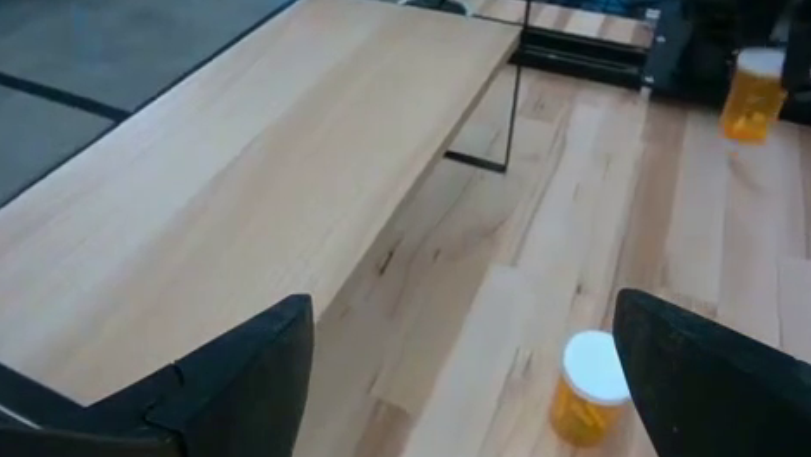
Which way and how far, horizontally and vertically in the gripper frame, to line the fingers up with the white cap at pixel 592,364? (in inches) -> 3.7 in to the right and 5.2 in down
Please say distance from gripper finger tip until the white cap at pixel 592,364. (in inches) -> about 9.4 in
